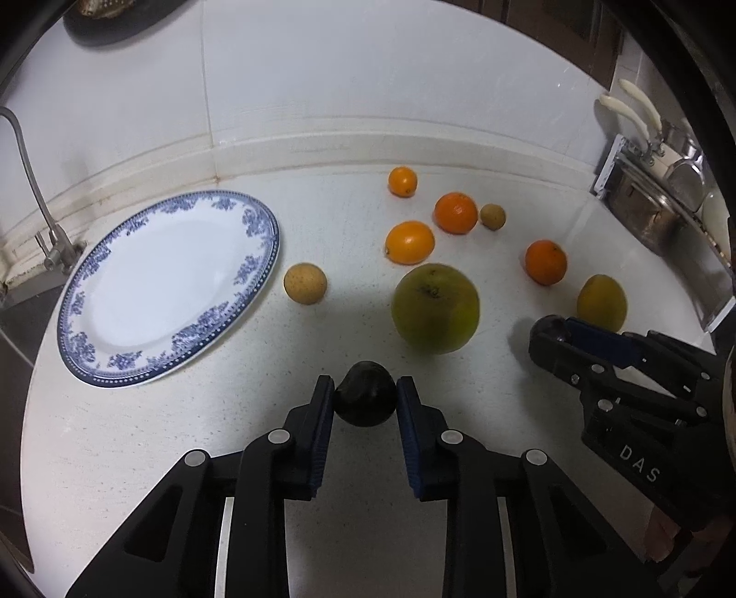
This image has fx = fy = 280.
Which of the two, the surface at 604,266 or the surface at 164,267, is further from the camera? Tell me briefly.

the surface at 604,266

How far from the surface at 265,172 is the surface at 241,257 (inches)? Tell me briefly.

~7 inches

In this picture, how far from the camera is the surface at 458,424 (inches)? Tell me briefly.

Maybe 5 inches.

closest to cam between the surface at 265,172 and the surface at 401,465? Answer in a sentence.

The surface at 401,465 is nearer the lens.

